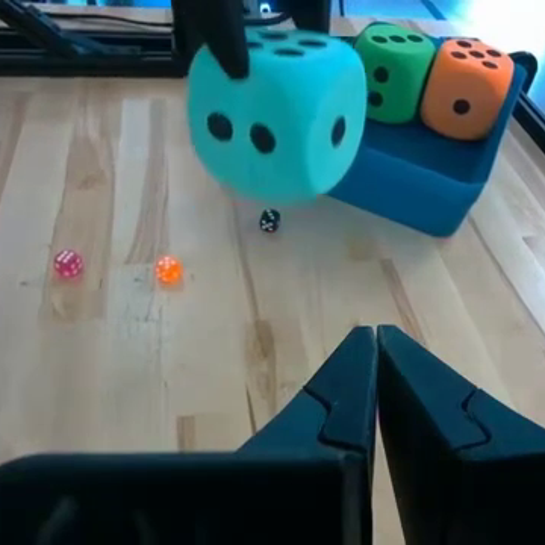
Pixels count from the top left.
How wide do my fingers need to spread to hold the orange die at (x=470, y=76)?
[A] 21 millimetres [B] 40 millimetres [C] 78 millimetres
C
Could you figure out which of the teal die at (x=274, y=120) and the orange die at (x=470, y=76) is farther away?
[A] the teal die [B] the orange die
B
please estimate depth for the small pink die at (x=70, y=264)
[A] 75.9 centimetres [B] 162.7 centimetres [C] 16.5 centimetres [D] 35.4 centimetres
D
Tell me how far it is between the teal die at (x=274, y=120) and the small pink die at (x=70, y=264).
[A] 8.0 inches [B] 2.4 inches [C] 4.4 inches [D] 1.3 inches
A
